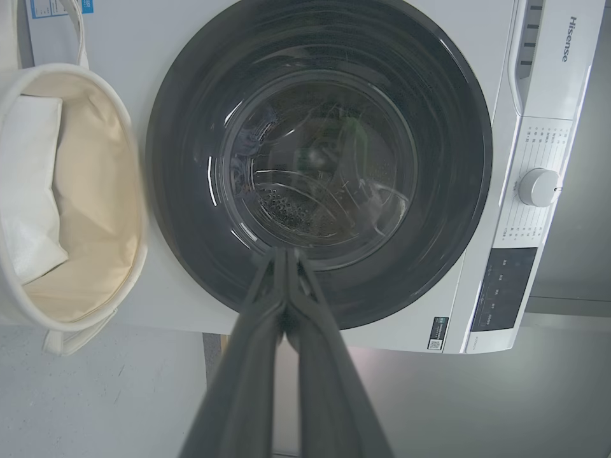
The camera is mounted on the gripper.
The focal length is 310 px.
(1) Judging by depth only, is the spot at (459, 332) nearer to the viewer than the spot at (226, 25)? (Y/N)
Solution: N.
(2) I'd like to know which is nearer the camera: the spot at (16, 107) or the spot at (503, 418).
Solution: The spot at (16, 107).
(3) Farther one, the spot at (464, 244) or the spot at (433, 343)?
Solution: The spot at (433, 343).
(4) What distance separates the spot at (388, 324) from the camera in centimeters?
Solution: 54.3cm.
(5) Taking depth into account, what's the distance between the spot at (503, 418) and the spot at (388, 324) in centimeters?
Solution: 155.6cm.
